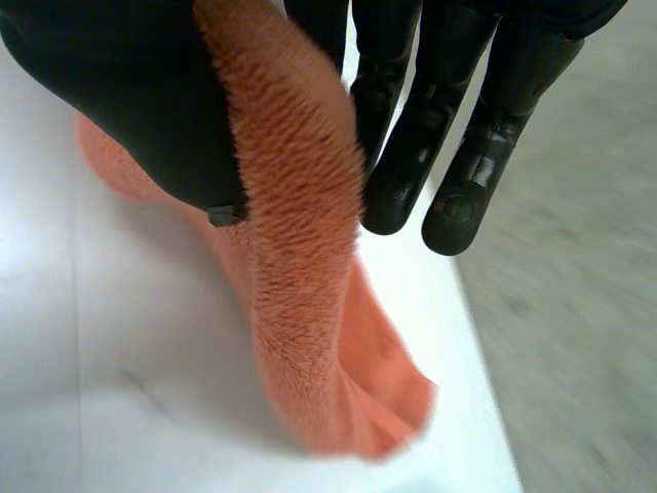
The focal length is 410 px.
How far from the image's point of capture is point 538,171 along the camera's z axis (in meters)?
0.576

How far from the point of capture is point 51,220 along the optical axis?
230 millimetres

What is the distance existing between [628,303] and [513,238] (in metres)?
0.160

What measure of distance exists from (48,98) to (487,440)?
1.924ft

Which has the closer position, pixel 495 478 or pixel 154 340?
pixel 154 340

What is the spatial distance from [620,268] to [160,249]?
53.3 centimetres

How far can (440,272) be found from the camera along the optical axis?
59.3 cm

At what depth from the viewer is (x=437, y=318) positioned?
0.535 m

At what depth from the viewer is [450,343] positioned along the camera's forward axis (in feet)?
1.765

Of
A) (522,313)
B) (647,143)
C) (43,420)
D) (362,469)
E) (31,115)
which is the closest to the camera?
(43,420)

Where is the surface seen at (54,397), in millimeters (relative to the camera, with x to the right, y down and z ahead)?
(-137, 78, 203)

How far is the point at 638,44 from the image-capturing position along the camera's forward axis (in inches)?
20.05

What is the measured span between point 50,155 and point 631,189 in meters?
0.607

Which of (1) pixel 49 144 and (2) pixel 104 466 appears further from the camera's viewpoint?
(1) pixel 49 144

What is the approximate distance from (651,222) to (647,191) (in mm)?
38

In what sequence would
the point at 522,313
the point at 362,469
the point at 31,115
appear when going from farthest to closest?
the point at 522,313 → the point at 362,469 → the point at 31,115

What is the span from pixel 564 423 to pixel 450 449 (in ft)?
0.631

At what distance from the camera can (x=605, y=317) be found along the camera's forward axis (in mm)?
508

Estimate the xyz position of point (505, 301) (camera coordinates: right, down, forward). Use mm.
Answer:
(265, 85, 591)

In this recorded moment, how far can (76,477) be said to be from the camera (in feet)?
0.650

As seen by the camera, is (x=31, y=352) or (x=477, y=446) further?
(x=477, y=446)

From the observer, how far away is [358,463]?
0.339 m

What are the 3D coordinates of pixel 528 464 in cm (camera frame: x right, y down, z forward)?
(28.0, 30.5, 55.2)
